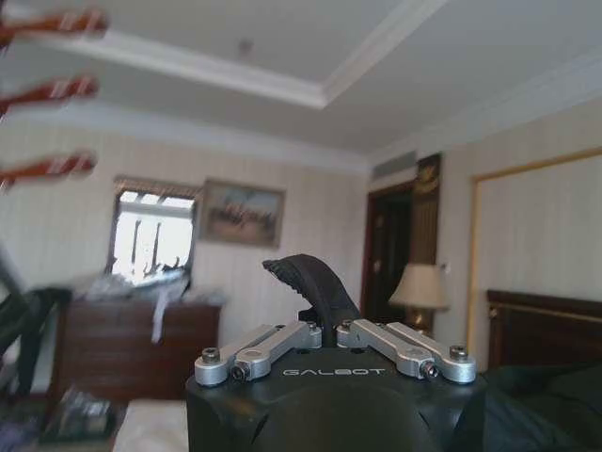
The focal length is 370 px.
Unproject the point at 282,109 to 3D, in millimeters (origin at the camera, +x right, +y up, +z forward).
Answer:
(-168, 993, 3042)

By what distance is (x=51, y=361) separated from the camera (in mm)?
2729

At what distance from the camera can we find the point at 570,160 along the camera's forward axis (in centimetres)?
206.6

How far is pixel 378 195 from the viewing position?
3.907 metres

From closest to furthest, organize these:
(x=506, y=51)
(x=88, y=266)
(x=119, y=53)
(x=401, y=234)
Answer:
(x=506, y=51)
(x=119, y=53)
(x=88, y=266)
(x=401, y=234)

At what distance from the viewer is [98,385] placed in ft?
8.906

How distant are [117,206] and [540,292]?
323.7cm

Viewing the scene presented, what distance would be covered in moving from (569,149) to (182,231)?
2.969 m

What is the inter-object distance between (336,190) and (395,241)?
2.756 feet

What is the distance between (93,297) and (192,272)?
0.888 meters

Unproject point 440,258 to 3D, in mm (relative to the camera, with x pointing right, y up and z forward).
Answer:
(1100, -222, 2961)

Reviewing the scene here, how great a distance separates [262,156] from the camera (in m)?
3.771

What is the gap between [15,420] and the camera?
2.431m

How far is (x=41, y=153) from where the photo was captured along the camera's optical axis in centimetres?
306.7

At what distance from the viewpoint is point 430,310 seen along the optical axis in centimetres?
297.4

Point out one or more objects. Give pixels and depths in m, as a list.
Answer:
- dark dresser (122, 345): 2.788 m

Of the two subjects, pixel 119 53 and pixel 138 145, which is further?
pixel 138 145

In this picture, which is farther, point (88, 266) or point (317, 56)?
point (88, 266)
